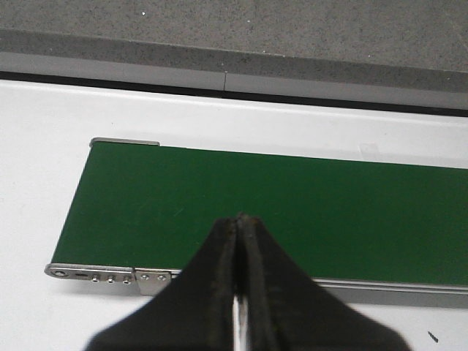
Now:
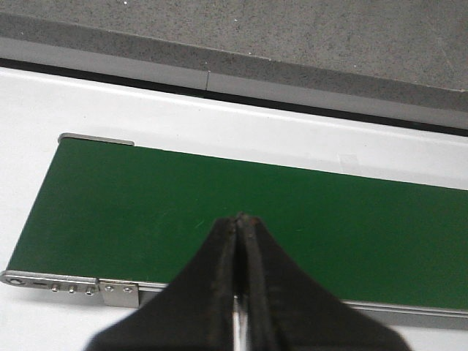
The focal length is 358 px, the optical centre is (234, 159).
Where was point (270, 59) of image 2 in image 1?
[284, 56]
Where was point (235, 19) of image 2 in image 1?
[248, 20]
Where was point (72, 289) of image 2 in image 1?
[110, 278]
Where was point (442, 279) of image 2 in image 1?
[467, 258]
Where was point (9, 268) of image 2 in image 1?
[53, 261]
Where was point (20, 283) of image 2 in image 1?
[63, 275]
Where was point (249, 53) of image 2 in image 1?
[264, 52]
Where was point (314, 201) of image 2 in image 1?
[334, 189]
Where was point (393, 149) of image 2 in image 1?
[413, 136]
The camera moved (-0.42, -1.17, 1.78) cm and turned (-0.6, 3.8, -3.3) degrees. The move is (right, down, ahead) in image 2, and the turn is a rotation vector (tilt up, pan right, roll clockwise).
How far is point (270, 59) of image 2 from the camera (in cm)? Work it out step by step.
Same point in image 1: (284, 56)
Lens distortion: small
Corrected for the turn = (284, 56) rotated by (0.6, -3.8, 3.3) degrees = (266, 55)
Shift in x = 266 - 270 = -4 px, too small to triangulate
Depth ≈ 49.5 cm
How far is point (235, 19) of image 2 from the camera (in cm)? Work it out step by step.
Same point in image 1: (248, 20)
Lens distortion: small
Corrected for the turn = (248, 20) rotated by (0.6, -3.8, 3.3) degrees = (232, 16)
Shift in x = 232 - 235 = -3 px, too small to triangulate
Depth ≈ 53.6 cm
